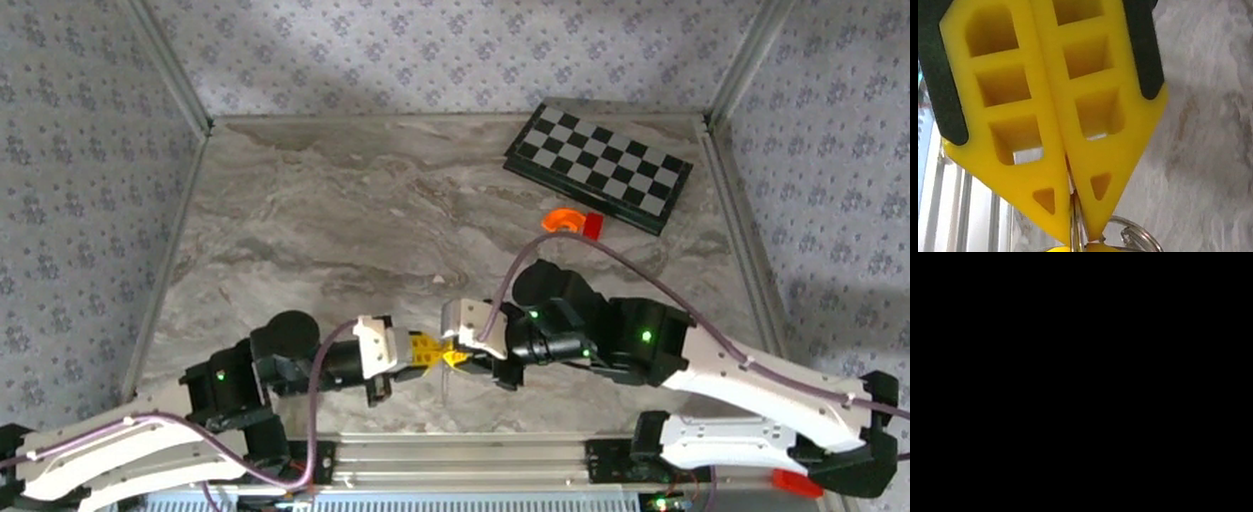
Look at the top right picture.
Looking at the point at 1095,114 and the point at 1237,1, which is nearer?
the point at 1095,114

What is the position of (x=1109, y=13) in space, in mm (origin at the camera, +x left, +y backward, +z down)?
(-5, -79, -24)

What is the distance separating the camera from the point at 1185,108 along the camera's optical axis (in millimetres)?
451

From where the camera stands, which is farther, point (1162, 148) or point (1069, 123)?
point (1162, 148)

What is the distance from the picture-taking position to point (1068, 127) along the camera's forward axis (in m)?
0.079

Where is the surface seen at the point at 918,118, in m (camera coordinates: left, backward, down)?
(0.189, -0.408, -0.009)

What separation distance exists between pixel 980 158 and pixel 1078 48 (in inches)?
1.24

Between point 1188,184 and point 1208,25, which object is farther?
point 1208,25

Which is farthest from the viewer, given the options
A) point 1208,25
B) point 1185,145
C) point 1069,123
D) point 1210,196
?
point 1208,25

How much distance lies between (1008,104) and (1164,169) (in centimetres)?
34.8

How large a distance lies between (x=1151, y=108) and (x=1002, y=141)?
0.114ft

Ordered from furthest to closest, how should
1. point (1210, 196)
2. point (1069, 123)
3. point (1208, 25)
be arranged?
point (1208, 25)
point (1210, 196)
point (1069, 123)

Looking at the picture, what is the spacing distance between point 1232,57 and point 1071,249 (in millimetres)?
481

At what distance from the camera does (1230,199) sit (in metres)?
0.396

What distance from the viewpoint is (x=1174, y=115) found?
444 millimetres

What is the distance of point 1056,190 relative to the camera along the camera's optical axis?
8.0cm

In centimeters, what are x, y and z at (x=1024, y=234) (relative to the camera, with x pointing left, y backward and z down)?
(5.9, -35.4, 10.5)

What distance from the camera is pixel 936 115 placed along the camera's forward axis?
0.076 m

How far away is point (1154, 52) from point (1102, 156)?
0.083ft

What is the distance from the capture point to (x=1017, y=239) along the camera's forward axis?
0.351 metres

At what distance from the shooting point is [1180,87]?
0.466 metres

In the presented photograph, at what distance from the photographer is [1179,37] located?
1.679 ft
